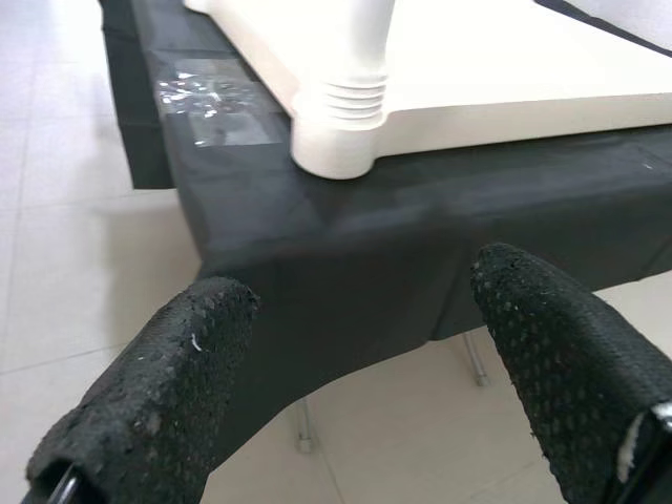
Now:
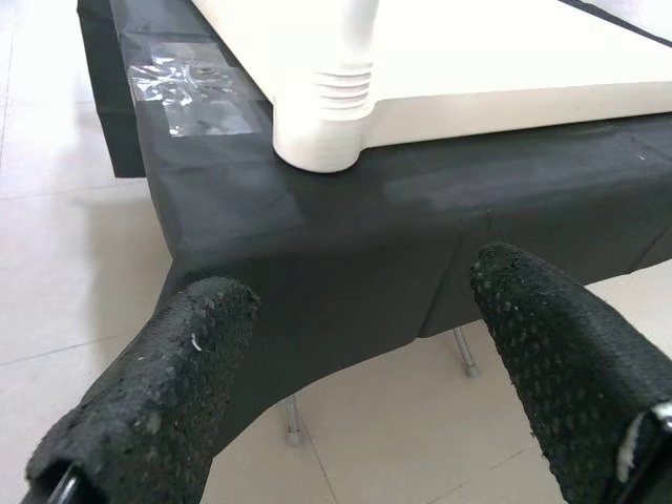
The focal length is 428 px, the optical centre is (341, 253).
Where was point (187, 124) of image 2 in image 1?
[211, 135]
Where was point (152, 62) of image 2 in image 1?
[178, 77]
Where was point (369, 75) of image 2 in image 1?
[383, 87]
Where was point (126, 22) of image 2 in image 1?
[152, 40]
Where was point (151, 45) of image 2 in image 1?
[176, 62]
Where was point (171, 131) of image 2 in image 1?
[196, 142]
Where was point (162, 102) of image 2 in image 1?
[187, 115]
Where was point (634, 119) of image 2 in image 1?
[641, 130]
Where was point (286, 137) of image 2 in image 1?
[303, 146]
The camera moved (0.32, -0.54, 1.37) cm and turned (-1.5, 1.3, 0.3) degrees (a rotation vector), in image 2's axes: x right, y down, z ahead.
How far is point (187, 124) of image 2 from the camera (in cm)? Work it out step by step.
Match in image 1: (211, 135)
Lens distortion: small
With the camera's turn undone = (211, 135) rotated by (1.5, -1.3, -0.3) degrees = (199, 123)
Disparity in x = 199 - 187 = 12 px
Pixels from centre = 199 - 341 = -142 px
Depth = (focal length × move right - pixels from centre × move ahead) / disparity = (428 × 0.32 - (-142) × 1.37) / 12 = (136.96 - (-194.54)) / 12 = 331.5 / 12 = 27.6 cm
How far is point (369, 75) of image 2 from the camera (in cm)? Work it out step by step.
Match in image 1: (383, 87)
Lens distortion: small
With the camera's turn undone = (383, 87) rotated by (1.5, -1.3, -0.3) degrees = (373, 74)
Disparity in x = 373 - 369 = 4 px, too small to triangulate
Depth ≈ 23.9 cm
